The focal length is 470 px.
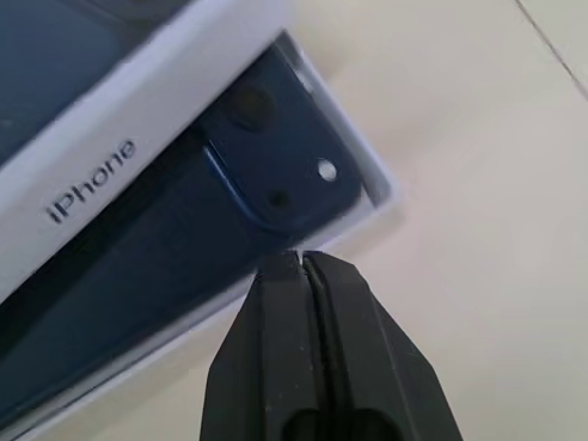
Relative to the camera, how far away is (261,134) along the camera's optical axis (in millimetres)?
148

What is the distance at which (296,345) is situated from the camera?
65 mm

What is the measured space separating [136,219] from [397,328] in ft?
0.310

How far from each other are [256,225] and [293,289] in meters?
0.069

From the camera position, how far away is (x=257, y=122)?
0.487ft

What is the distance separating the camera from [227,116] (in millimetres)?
147

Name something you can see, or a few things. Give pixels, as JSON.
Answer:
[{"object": "white box", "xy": [368, 198]}, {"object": "phone", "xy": [157, 247]}]

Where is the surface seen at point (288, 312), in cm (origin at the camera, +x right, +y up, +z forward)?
(-0.1, -1.4, 7.1)

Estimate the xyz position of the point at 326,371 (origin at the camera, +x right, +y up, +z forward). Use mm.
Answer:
(4, -20, 64)

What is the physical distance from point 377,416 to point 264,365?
15mm

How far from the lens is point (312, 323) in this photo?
0.072 metres

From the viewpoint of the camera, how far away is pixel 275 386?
5.8cm

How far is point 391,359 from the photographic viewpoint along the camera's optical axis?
2.59 inches

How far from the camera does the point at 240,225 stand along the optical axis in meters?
0.144
